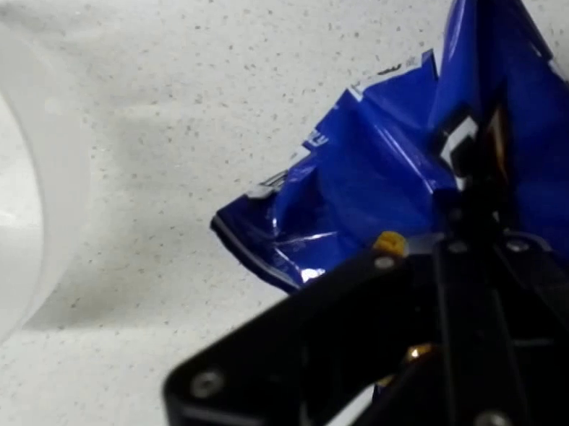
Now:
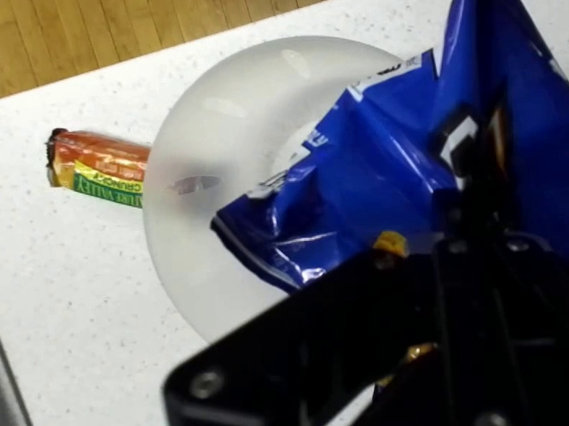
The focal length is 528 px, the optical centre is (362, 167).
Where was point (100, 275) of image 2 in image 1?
out of view
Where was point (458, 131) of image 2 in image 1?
moved
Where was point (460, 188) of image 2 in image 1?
moved
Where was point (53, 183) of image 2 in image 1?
out of view
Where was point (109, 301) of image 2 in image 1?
out of view
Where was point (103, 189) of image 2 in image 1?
out of view
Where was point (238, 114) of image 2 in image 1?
out of view
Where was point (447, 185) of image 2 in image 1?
moved
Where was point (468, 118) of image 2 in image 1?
moved
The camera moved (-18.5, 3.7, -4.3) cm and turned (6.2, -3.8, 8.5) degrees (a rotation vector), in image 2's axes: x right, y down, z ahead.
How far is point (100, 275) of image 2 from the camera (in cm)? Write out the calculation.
Match in image 1: out of view, so can't triangulate
Depth ≈ 41.6 cm
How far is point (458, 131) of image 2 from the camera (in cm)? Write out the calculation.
Match in image 1: it moved, so can't triangulate
Depth ≈ 15.0 cm
